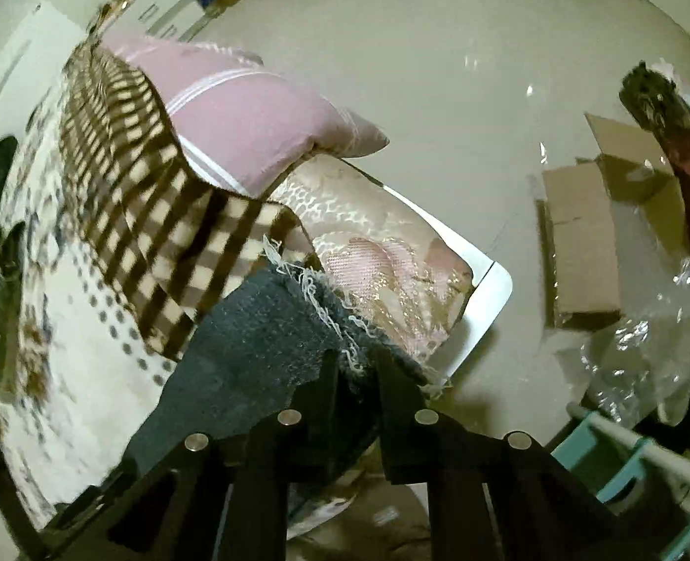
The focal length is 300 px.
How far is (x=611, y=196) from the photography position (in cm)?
39.9

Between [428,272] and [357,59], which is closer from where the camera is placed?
[428,272]

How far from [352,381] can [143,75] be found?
0.42 metres

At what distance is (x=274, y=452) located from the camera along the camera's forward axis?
6.0 centimetres

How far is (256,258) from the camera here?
0.21 metres

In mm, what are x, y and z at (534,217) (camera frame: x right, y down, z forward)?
(413, -137, 553)

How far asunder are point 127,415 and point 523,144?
2.799 ft

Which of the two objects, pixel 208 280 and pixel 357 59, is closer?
pixel 208 280

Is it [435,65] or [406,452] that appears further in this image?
[435,65]

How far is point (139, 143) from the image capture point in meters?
0.21

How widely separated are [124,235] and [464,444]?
29.2 centimetres

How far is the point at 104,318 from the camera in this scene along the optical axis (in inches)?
8.82

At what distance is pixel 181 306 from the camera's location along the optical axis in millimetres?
214

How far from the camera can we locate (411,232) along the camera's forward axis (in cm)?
21.3

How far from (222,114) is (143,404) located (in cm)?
27.5

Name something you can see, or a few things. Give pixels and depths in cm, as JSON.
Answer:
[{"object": "pink pillow", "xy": [241, 112], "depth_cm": 22.6}]

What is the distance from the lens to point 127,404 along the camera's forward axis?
21.6cm

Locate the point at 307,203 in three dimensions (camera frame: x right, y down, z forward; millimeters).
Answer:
(-29, -58, 221)
